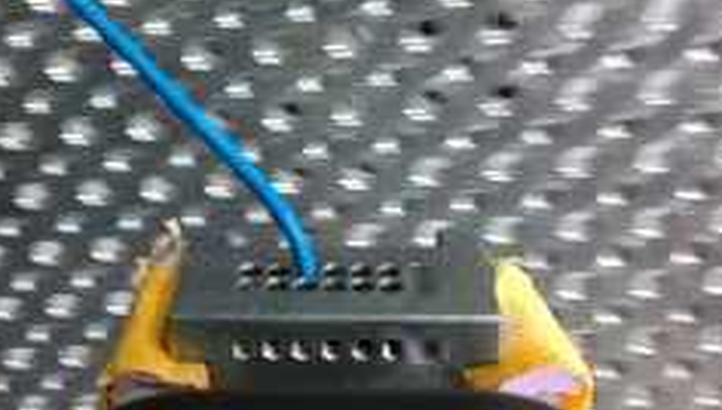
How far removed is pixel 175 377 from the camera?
113mm

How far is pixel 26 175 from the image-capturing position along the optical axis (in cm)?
27.3

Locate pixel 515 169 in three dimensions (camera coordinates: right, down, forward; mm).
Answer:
(43, -10, 258)

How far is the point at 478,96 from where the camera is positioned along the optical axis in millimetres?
248

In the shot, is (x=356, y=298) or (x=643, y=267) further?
(x=643, y=267)

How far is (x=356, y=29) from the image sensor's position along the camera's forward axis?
24.2cm

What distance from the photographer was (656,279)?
0.886 feet

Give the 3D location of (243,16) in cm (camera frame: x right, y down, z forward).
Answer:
(-3.2, -5.1, 24.5)

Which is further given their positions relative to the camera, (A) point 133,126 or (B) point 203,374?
(A) point 133,126

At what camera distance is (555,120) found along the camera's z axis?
0.819ft

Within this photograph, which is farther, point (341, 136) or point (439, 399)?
point (341, 136)

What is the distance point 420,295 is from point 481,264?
1.1 centimetres

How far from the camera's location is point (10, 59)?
25.6cm

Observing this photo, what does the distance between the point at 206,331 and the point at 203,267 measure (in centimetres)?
1.1

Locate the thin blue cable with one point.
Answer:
[108, 38]

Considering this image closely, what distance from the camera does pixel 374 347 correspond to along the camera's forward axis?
0.114 m

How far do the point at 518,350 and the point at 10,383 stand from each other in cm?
24.5

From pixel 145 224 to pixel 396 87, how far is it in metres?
0.089
